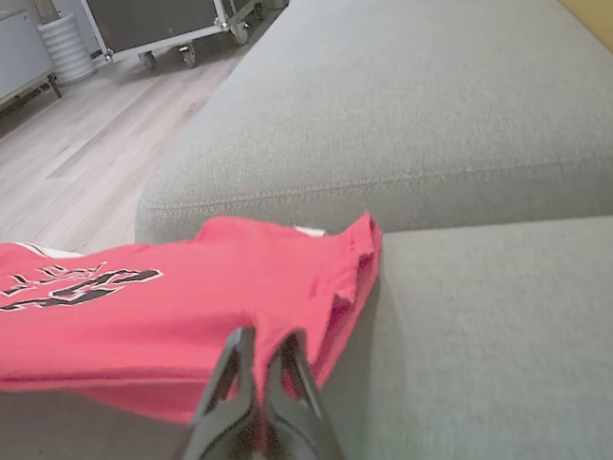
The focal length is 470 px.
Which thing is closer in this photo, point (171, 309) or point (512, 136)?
point (171, 309)

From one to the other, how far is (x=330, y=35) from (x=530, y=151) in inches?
17.73

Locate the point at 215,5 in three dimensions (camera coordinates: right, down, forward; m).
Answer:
(-0.434, -1.042, 2.339)

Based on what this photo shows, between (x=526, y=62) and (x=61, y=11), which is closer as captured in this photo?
(x=526, y=62)

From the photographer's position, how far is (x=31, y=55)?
258.7 cm

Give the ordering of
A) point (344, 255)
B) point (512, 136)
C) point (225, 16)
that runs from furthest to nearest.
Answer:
point (225, 16) → point (512, 136) → point (344, 255)

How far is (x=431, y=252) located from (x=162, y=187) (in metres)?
0.344

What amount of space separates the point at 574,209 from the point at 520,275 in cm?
20.1

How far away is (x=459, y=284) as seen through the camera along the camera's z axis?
0.835 feet

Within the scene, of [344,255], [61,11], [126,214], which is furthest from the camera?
[61,11]

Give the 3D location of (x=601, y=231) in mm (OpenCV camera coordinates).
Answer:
(168, 2, 288)

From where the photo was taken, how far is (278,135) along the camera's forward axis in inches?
20.76

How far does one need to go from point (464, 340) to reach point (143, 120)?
1989 millimetres

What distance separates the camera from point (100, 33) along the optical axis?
8.140 ft

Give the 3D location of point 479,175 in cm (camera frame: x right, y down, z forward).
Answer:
(14.7, -4.5, 43.1)

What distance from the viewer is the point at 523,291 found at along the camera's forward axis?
24.2 centimetres

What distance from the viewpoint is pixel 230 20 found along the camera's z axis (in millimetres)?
2408

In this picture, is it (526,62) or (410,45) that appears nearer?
(526,62)

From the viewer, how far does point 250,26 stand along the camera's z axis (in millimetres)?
2886

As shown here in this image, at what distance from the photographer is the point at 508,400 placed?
7.25 inches

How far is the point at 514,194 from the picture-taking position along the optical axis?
1.392ft

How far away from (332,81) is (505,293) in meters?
0.421

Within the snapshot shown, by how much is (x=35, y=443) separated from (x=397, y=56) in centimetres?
57.6
